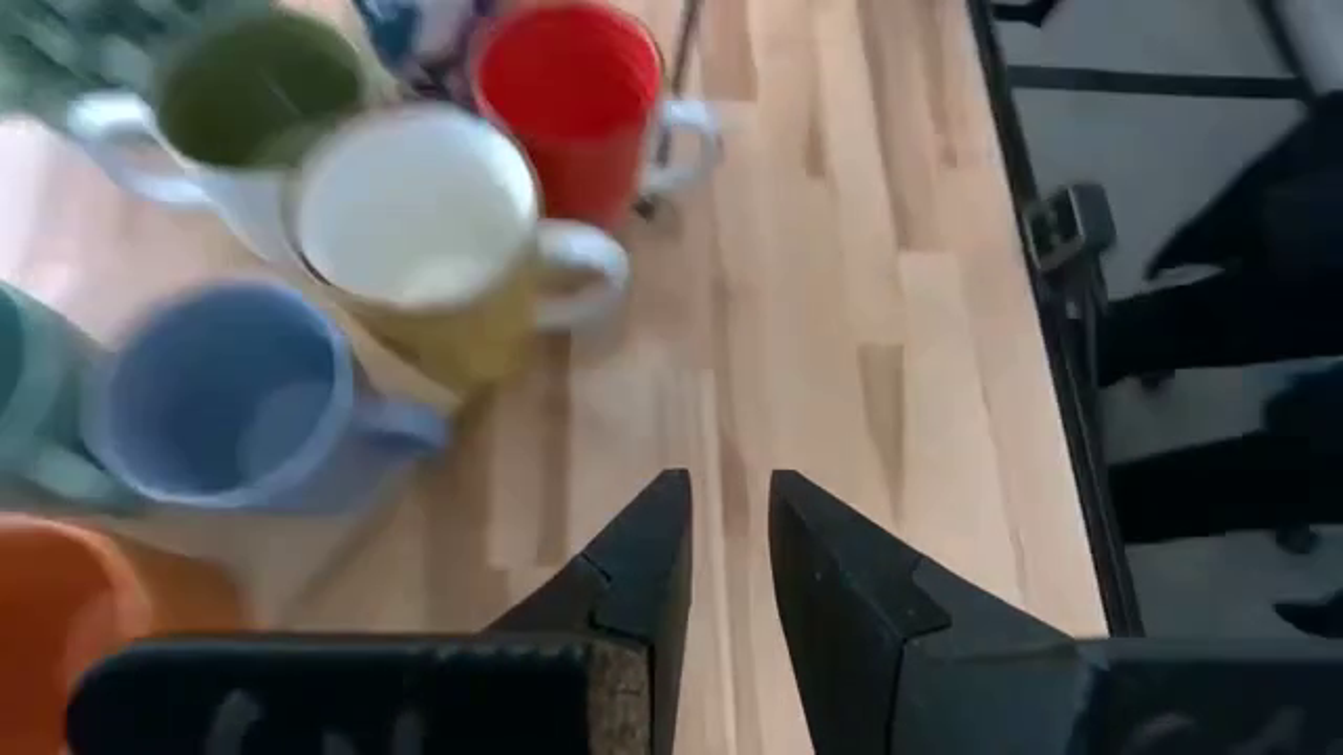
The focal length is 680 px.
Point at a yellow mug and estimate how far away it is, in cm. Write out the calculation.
Location: (427, 240)
Edges: (370, 328), (527, 165)
Span in pixels = sqrt((527 - 370)**2 + (328 - 165)**2) = 226 px
True span ~ 8.9 cm
Distance = focal length * true span / span in pixels = 680 * 8.9 / 226 = 26.8 cm
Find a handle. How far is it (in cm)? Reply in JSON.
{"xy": [110, 116], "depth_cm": 29.7}
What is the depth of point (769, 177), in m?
0.478
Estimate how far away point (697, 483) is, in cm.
40.0
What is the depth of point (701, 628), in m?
0.375
